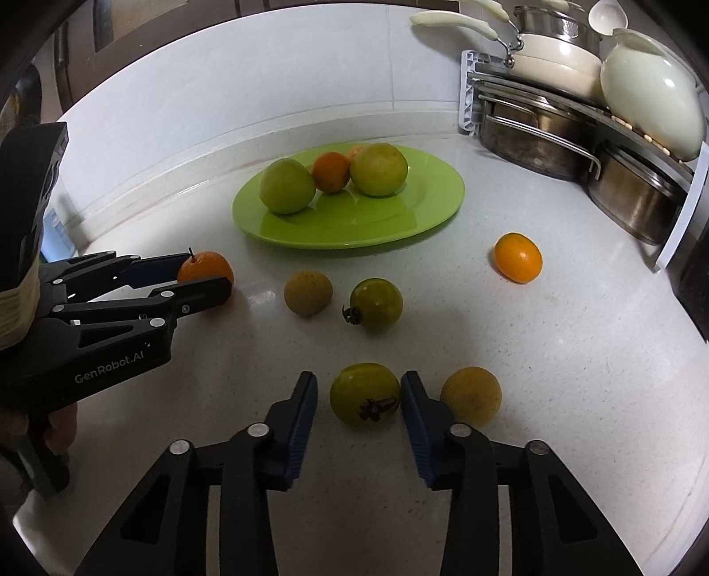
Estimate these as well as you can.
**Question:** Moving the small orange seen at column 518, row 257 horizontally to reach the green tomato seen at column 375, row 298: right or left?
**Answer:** left

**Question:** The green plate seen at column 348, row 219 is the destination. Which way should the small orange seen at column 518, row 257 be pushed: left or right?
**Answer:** left

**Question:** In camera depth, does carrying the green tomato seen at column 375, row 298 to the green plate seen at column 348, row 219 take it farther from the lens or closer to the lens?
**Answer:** farther

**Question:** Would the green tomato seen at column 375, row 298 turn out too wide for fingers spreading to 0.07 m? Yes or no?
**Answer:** no

